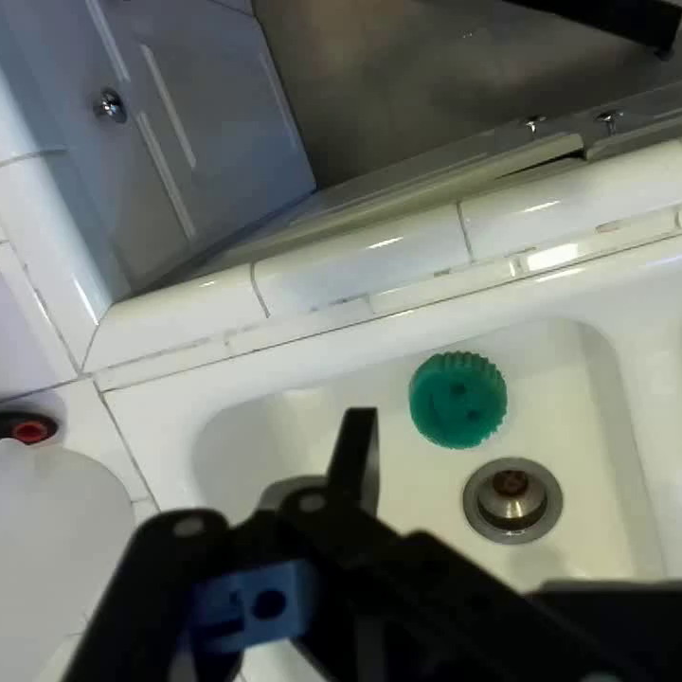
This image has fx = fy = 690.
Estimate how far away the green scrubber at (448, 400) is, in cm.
69.7
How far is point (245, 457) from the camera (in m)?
0.68
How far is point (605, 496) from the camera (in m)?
0.78
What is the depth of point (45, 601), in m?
0.48
